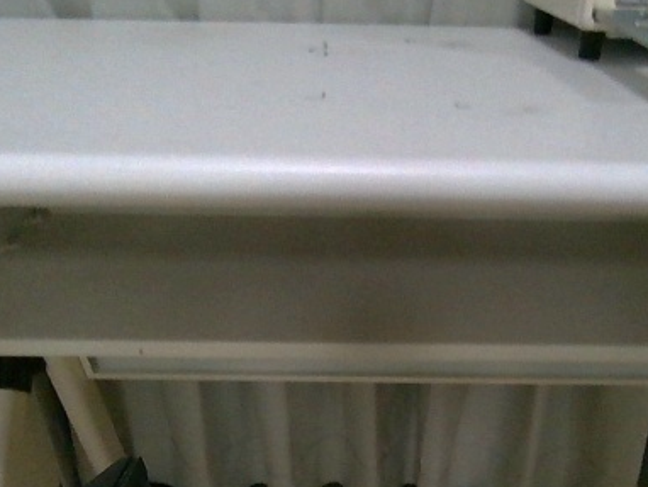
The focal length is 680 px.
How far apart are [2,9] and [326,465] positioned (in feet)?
2.175

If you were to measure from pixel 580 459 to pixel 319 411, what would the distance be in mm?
359

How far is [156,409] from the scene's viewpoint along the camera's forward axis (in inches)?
34.66

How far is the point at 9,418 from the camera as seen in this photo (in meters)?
0.681

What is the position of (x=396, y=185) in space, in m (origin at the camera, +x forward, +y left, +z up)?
(0.338, -0.036, 0.028)

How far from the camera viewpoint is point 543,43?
68.0 cm

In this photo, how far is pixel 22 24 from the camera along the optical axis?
72.5cm

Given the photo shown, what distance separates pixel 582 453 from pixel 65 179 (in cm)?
77.8

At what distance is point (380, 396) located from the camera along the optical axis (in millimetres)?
860

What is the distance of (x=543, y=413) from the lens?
84.7cm

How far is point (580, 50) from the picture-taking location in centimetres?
60.0

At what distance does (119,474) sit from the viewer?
0.292 ft

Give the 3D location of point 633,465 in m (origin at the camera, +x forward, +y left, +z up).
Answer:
(0.830, -0.399, -0.285)

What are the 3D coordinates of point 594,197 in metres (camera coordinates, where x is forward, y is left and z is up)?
(0.335, -0.134, 0.022)

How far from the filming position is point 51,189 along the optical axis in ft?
1.127

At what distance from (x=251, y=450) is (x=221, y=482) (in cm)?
6.5

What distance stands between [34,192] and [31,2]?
48.1 centimetres
